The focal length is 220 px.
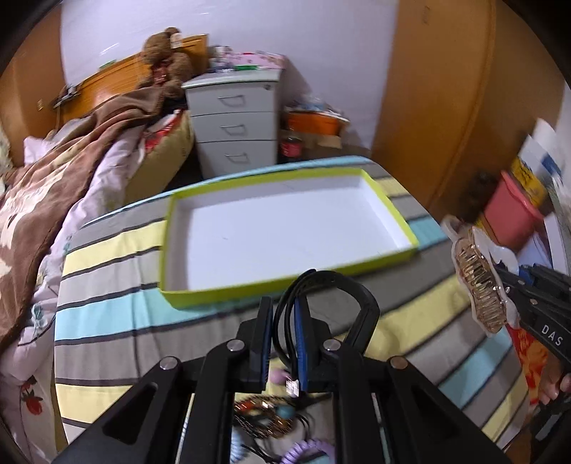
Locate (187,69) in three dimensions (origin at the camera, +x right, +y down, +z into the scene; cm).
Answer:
(-45.7, -85.5, 73.2)

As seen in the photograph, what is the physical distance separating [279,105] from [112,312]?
3.656 ft

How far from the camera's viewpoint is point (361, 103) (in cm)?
108.5

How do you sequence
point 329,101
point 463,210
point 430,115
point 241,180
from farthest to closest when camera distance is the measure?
1. point 329,101
2. point 463,210
3. point 430,115
4. point 241,180

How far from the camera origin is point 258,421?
130mm

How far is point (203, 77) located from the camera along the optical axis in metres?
0.732

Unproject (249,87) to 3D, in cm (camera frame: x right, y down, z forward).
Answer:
(-12.8, -62.1, 69.5)

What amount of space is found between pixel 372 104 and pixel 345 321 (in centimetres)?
139.1

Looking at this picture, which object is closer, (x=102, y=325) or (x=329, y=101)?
(x=102, y=325)

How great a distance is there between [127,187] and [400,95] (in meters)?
1.227

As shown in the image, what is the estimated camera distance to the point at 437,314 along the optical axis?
0.196 m

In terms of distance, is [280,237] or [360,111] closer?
[280,237]

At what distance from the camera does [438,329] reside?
0.184m

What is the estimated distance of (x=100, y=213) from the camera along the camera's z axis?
1.297 feet

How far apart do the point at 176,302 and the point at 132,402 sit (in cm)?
14.9

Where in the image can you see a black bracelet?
(332, 303)

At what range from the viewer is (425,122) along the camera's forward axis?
2.041 ft

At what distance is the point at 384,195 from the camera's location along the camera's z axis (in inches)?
10.51
